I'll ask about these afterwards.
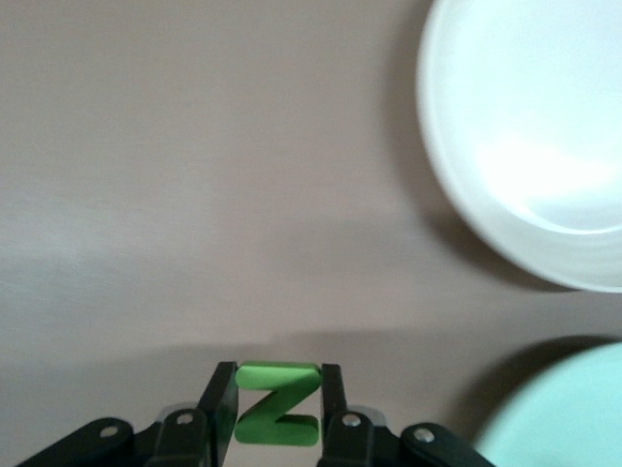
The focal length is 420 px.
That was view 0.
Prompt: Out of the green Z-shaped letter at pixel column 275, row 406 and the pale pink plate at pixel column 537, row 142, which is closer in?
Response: The green Z-shaped letter.

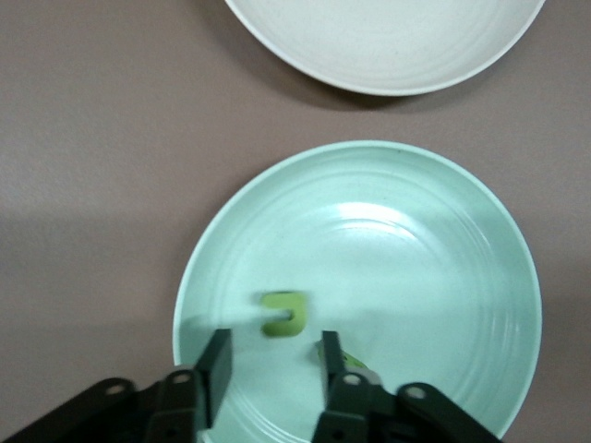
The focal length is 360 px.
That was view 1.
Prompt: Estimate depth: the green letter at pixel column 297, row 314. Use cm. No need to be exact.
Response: Approx. 20 cm.

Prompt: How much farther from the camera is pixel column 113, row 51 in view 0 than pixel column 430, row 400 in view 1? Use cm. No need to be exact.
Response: 10 cm.

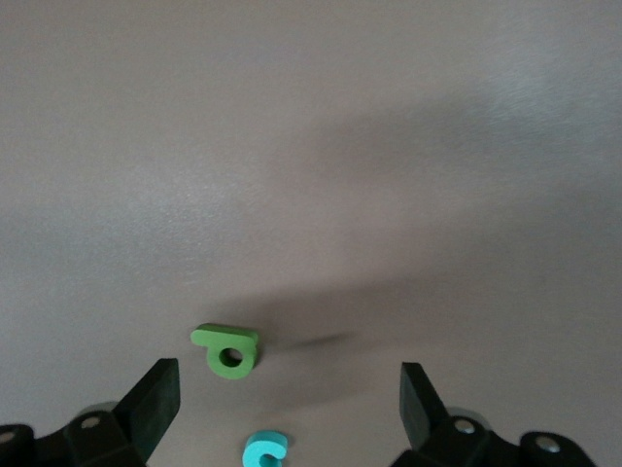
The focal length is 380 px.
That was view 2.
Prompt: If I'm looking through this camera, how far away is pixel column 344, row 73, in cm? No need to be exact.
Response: Approx. 17 cm.

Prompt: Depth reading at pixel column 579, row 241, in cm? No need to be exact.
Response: Approx. 18 cm.

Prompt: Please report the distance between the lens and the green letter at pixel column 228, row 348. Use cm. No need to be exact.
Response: Approx. 19 cm.

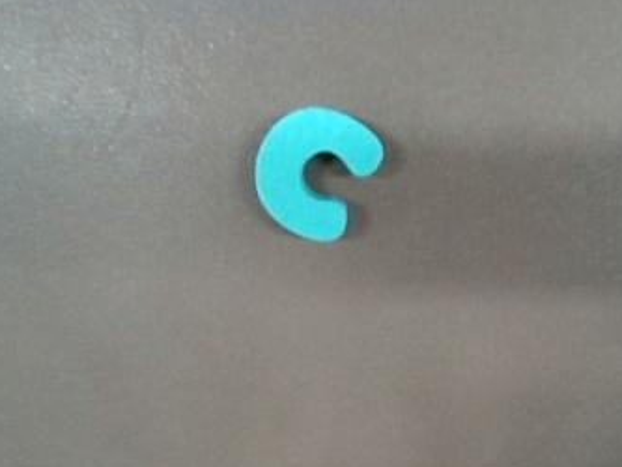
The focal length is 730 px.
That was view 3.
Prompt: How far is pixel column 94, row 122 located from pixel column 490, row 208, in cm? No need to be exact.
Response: Approx. 8 cm.

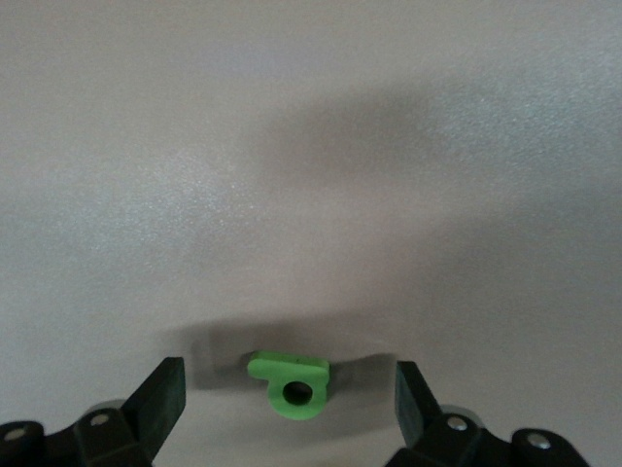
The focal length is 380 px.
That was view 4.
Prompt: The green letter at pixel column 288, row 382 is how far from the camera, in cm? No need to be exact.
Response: Approx. 16 cm.

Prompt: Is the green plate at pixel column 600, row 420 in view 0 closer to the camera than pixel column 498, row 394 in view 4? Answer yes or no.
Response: No.

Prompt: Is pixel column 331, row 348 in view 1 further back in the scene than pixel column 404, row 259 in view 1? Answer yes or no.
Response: No.

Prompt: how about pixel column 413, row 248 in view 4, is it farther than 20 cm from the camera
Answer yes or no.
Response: No.

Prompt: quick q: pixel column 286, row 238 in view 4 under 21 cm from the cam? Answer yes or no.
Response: Yes.

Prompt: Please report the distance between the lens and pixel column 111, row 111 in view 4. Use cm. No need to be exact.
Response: Approx. 14 cm.

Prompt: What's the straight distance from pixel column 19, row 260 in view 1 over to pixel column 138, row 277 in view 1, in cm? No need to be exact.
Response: Approx. 6 cm.

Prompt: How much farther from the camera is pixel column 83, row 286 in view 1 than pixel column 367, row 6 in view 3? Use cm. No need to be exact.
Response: 5 cm.

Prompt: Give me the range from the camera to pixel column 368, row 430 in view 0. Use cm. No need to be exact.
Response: Approx. 11 cm.

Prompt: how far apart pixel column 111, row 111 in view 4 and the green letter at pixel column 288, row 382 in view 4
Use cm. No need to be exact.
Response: Approx. 13 cm.

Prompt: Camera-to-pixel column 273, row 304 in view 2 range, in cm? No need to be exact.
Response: Approx. 19 cm.

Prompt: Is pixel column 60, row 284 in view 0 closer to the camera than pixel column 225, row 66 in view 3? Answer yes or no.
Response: No.

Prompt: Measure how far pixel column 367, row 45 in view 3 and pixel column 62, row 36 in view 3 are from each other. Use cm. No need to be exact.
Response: Approx. 6 cm.

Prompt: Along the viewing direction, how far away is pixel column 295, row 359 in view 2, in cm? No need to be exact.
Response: Approx. 19 cm.

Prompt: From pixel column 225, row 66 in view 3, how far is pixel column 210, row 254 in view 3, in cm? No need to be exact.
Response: Approx. 4 cm.

